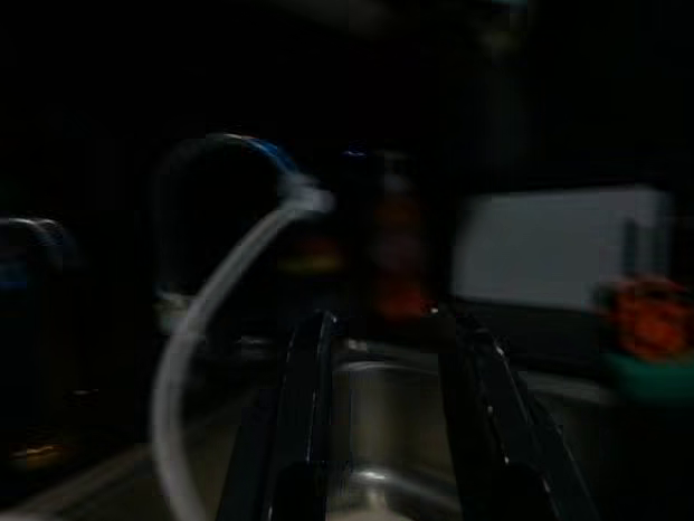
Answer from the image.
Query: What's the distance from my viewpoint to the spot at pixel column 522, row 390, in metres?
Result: It's roughly 0.075 m from the lens.
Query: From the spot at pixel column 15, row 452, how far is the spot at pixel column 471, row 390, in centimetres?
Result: It comes to 51.8 cm.
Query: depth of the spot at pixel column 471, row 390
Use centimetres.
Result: About 7.7 cm from the camera.
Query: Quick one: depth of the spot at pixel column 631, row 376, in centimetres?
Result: 45.3 cm or so.
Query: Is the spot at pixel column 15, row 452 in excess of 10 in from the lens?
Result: yes
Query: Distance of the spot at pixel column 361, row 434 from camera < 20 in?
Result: no
